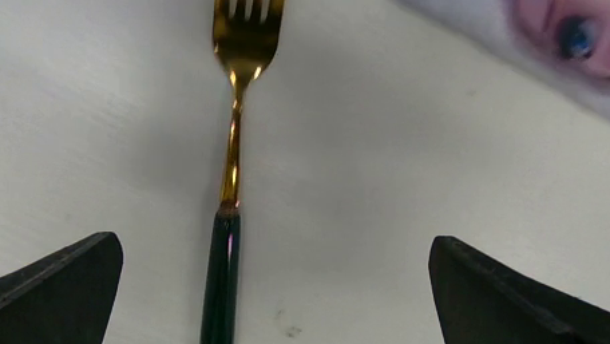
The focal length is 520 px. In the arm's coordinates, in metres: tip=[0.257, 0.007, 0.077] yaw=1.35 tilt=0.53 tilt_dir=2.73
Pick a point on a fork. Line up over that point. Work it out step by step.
Fork: pixel (230, 163)
Spot straight below the gripper: (262, 171)
Offset right in the picture: about -0.012 m
Offset up in the picture: about 0.004 m
Picture right, in the arm's axes = (cos(yaw), sin(yaw)) = (cos(1.35), sin(1.35)) = (0.219, 0.976)
Picture up, in the arm's axes = (-sin(yaw), cos(yaw)) = (-0.976, 0.219)
Move = offset right * picture right + offset up * picture up = -0.012 * (0.219, 0.976) + 0.004 * (-0.976, 0.219) = (-0.007, -0.011) m
Goal = tip + move = (0.257, 0.007) + (-0.007, -0.011) = (0.250, -0.004) m
Distance to move = sqrt((-0.007)^2 + (-0.011)^2) = 0.013 m
Already lined up (within 0.02 m)? 0.013 < 0.02, so yes
